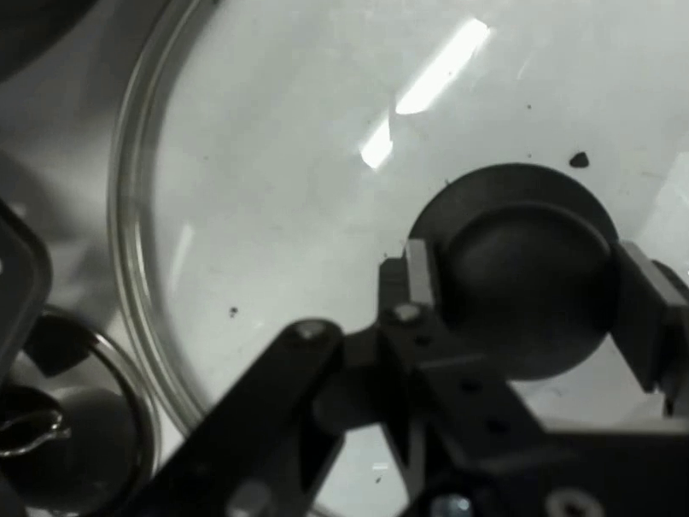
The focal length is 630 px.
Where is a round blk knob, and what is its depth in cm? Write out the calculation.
Pixel: (530, 279)
Opposite edges: (489, 166), (564, 372)
Span in pixels = √((564 - 489)² + (372 - 166)²) = 219 px
Physical span ≈ 5.3 cm
Depth = focal length × physical span / span in pixels = 630 × 5.3 / 219 = 15.2 cm
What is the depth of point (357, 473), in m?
0.21
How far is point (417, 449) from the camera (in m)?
0.11
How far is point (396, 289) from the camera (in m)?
0.14
